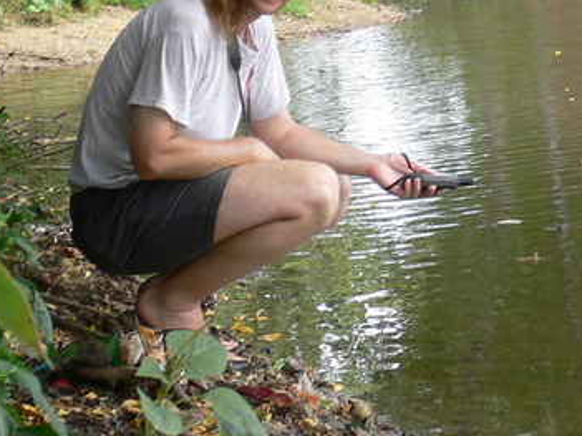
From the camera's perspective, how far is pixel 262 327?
536 cm

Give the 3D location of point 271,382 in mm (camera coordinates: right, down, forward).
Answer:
(-59, 486, 4436)

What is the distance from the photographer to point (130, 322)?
15.0 feet

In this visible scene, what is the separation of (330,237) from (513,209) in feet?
3.03

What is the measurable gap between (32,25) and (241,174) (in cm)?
1458

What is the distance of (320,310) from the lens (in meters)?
5.53

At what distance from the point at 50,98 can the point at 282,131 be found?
27.4 feet

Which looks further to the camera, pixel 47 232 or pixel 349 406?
pixel 47 232

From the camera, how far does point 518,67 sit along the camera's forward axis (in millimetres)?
13381

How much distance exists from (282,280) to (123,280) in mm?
926

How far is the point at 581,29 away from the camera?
16860 millimetres

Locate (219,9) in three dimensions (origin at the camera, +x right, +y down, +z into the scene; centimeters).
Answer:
(-21, -62, 439)

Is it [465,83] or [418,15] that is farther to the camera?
[418,15]

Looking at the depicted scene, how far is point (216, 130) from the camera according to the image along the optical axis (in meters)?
4.45

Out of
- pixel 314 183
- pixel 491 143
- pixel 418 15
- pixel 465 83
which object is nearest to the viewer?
pixel 314 183

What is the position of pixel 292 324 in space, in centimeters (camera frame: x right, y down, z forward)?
(1, 38, 538)

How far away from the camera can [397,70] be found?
46.4 feet

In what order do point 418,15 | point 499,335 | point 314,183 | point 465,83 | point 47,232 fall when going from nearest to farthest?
point 314,183
point 499,335
point 47,232
point 465,83
point 418,15

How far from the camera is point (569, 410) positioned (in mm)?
4219

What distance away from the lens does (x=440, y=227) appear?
6.86 m

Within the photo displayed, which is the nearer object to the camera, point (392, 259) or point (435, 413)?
point (435, 413)

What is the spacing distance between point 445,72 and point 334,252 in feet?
23.9

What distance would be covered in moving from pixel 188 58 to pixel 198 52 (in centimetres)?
5
